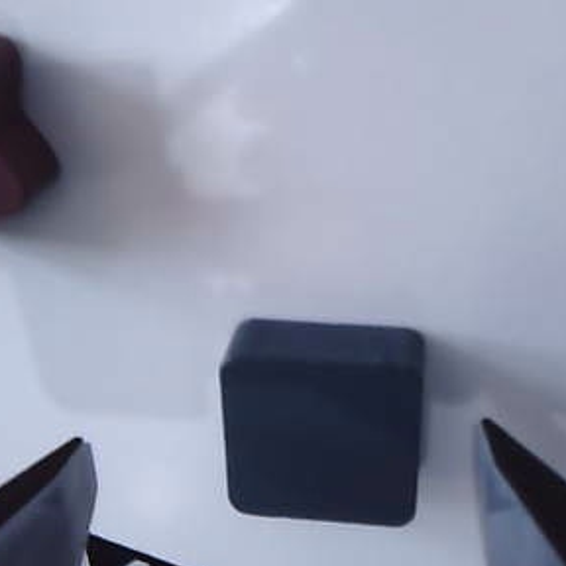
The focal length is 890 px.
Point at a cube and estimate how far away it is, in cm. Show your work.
Location: (323, 419)
Edge pixels: (222, 416), (424, 429)
Size in pixels = √((424 - 222)² + (429 - 416)²) = 202 px
Physical size ≈ 3.1 cm
Depth = focal length × physical size / size in pixels = 890 × 3.1 / 202 = 13.7 cm
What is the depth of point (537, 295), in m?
0.140
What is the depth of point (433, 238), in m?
0.135
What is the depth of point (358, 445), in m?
0.136
